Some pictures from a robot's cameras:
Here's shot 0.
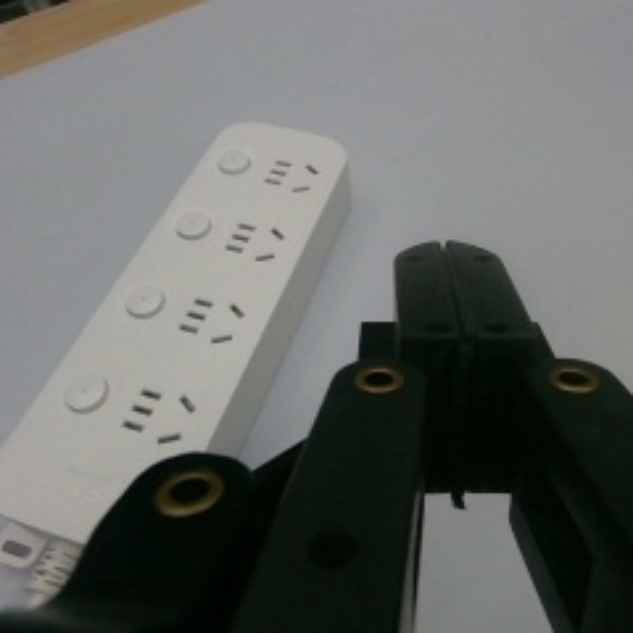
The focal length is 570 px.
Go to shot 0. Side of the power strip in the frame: left.
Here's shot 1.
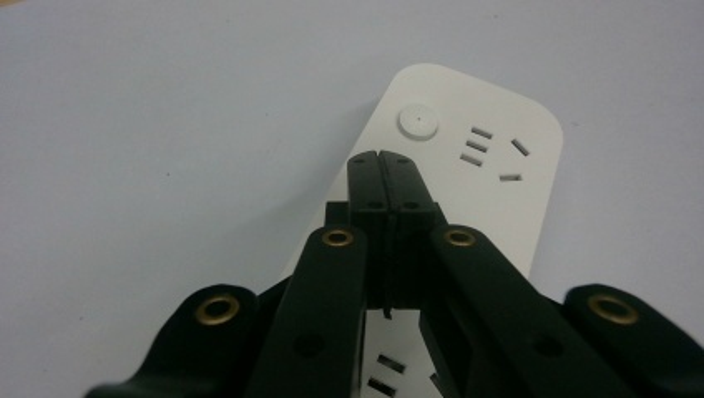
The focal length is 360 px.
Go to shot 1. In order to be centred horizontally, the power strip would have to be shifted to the left.
